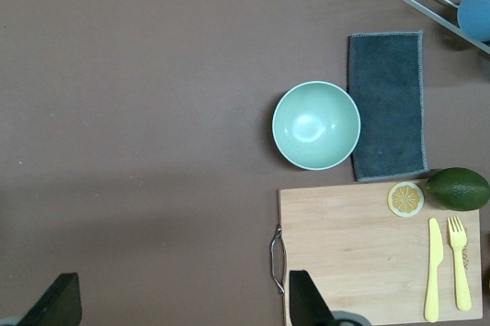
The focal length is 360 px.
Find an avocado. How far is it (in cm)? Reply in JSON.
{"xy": [457, 190], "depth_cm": 51.7}
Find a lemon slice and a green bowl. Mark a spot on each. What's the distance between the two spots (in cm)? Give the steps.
Lemon slice: at (406, 199), depth ~ 57.4 cm
Green bowl: at (315, 126), depth ~ 57.2 cm
Difference in the image plane ~ 19.1 cm
Depth difference = 57.4 - 57.2 = 0.2 cm
Straight-line distance = sqrt(difference in the image plane**2 + depth difference**2) = sqrt(19.1**2 + 0.2**2) = 19.1 cm
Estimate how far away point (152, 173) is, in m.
0.582
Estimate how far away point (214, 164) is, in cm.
58.3
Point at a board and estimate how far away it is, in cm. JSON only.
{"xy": [372, 256], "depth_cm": 57.9}
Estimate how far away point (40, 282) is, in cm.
58.6
